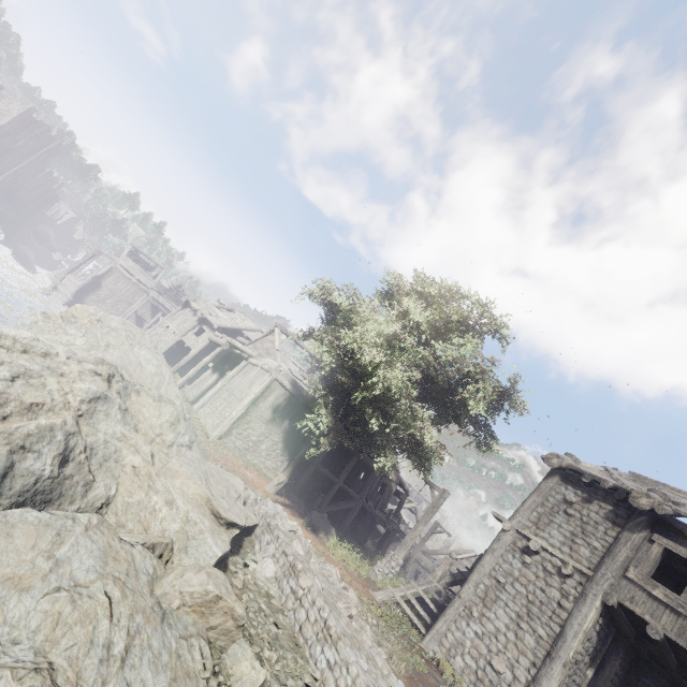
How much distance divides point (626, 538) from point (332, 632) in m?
9.04

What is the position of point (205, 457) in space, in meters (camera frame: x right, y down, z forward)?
(-4.98, 4.13, 12.40)

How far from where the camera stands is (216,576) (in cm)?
566

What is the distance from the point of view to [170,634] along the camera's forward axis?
471cm

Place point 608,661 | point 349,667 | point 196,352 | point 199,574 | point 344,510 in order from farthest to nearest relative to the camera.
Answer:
point 196,352
point 344,510
point 608,661
point 349,667
point 199,574

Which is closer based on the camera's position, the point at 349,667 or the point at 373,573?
the point at 349,667

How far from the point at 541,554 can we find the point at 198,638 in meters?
10.5

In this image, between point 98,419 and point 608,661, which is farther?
point 608,661

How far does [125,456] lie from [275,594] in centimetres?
472

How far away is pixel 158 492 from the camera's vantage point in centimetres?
729

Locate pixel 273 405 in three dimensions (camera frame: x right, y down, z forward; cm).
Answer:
(-436, 382, 2128)

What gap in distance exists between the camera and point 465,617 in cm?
1066

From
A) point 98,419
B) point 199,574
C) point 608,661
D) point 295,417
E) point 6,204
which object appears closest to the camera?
point 199,574

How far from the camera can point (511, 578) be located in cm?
1080

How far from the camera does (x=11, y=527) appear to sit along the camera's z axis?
4.36m

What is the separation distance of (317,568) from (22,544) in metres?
7.33

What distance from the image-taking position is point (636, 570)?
9484mm

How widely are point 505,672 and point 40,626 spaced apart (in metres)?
11.2

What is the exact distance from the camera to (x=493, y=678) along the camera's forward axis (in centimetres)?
934

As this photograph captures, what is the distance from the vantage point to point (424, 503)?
73.3 meters

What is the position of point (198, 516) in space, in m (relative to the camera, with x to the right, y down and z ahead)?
(-2.93, 3.50, 6.93)

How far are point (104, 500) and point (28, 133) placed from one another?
6804cm
